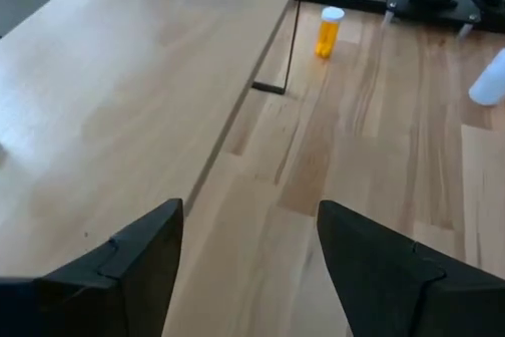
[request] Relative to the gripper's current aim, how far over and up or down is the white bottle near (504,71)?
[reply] Right: 29.1 cm, up: 2.6 cm
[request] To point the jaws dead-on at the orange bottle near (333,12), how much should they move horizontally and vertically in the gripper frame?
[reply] Right: 12.1 cm, up: 9.0 cm
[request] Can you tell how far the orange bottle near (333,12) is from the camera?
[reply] 40.5 cm
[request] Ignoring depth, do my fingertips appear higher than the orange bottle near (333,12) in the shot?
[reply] No
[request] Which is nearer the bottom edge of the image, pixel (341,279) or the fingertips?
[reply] Pixel (341,279)
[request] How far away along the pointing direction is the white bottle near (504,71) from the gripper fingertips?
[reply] 26.6 cm
